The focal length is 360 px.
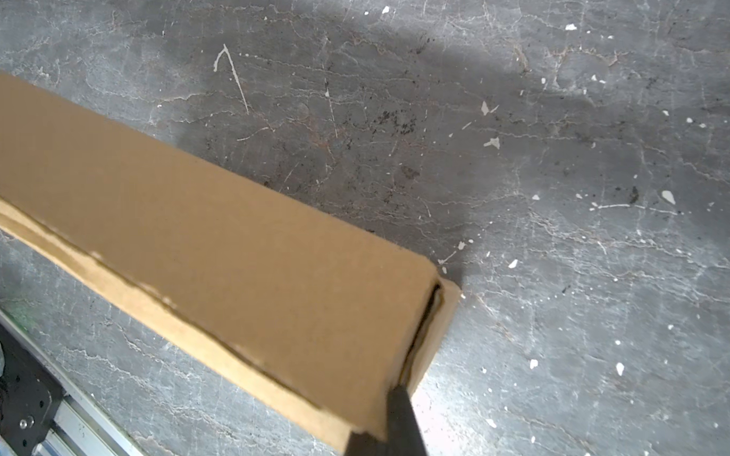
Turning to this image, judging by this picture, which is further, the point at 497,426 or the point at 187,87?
the point at 187,87

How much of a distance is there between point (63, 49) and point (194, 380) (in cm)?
36.2

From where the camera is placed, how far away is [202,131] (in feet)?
1.089

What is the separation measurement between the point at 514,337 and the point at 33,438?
17.80 inches

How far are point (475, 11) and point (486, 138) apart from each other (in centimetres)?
9.2

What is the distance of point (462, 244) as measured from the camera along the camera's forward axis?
0.253 meters

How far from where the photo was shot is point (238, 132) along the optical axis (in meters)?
0.319

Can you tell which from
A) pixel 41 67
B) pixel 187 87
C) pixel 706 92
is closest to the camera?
pixel 706 92

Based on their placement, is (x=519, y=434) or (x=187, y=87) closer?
(x=519, y=434)

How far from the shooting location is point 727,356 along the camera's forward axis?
203 mm

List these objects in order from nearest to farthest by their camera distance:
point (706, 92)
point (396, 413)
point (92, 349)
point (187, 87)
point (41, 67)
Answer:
1. point (396, 413)
2. point (706, 92)
3. point (187, 87)
4. point (92, 349)
5. point (41, 67)

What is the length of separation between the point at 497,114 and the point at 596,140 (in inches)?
2.61

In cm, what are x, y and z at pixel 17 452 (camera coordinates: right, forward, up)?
(-33.3, 38.5, -20.1)

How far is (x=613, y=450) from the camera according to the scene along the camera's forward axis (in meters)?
0.223

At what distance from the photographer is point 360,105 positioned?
0.281 m

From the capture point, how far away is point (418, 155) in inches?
10.42

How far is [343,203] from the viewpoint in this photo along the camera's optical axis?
28.5 cm

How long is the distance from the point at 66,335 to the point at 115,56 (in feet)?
0.874

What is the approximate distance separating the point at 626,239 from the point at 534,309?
0.234 ft

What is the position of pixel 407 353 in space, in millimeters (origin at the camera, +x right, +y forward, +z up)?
(12, 103, -33)

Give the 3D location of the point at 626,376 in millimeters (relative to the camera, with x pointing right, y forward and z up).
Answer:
(163, 220, -86)

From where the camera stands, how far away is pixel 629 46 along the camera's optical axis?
0.217 m

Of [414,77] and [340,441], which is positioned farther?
[414,77]
